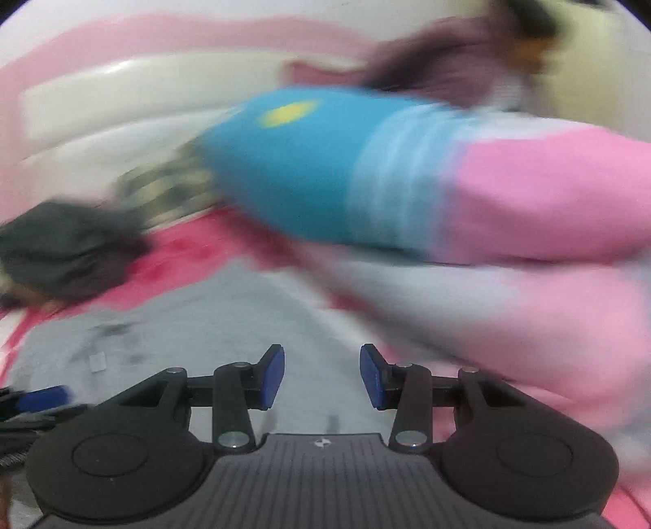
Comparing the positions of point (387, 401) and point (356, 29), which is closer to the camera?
point (387, 401)

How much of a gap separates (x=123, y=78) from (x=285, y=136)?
661mm

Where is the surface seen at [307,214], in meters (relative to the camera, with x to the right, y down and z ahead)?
(-0.016, -0.068, 0.309)

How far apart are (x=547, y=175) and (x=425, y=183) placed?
0.340ft

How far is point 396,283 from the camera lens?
0.824 feet

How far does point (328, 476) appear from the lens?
4.8cm

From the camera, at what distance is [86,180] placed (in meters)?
0.581

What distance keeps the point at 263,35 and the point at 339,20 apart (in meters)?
0.352

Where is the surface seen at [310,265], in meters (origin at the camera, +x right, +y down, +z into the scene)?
(-0.016, -0.019, 0.371)

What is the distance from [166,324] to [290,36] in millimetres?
988

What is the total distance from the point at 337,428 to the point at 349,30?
128.1 cm

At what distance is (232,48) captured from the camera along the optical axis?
27.01 inches

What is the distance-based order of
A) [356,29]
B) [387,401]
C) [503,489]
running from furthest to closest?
[356,29] > [387,401] > [503,489]

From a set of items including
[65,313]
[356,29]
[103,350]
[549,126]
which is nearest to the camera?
[549,126]

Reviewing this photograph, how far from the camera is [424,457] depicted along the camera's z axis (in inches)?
2.05

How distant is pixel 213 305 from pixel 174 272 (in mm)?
105

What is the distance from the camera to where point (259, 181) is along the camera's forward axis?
336mm

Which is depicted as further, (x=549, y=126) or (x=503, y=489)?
(x=549, y=126)

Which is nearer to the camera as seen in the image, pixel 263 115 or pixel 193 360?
pixel 193 360

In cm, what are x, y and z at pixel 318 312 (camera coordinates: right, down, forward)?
(-0.5, 3.4, 33.4)

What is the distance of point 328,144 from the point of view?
0.873 feet

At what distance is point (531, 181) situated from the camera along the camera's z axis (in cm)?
18.5

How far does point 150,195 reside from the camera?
0.539 meters
